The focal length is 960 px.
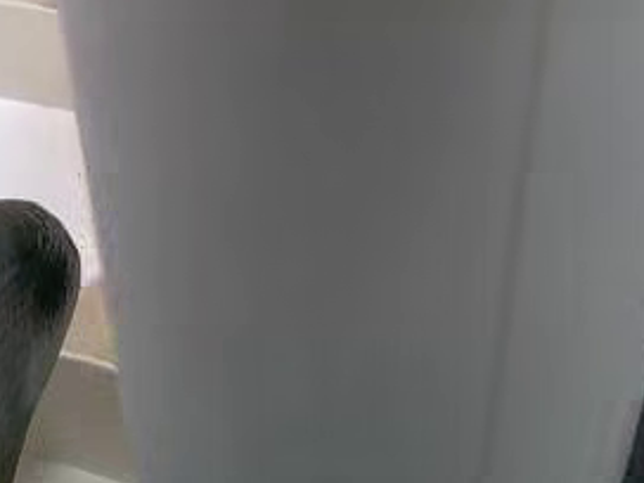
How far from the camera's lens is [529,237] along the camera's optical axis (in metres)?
0.059

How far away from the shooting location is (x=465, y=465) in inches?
2.68

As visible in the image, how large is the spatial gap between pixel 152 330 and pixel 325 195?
1.9 cm

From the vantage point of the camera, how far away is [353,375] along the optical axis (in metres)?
0.064

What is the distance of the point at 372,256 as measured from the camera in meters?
0.059

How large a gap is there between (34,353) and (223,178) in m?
0.033

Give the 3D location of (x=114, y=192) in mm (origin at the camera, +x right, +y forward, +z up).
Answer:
(-14, 63, 3)

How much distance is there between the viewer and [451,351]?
63 mm

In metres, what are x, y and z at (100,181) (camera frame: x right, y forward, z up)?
(-0.015, 0.064, 0.004)

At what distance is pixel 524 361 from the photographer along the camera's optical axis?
0.210 ft

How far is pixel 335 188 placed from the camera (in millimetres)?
56

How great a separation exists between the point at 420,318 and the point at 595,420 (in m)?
0.018

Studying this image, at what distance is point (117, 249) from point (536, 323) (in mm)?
28

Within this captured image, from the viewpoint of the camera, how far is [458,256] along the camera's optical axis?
59mm

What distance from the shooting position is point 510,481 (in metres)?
0.070

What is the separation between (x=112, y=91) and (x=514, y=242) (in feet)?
0.087

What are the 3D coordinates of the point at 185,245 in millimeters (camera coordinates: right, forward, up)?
(-9, 61, 0)
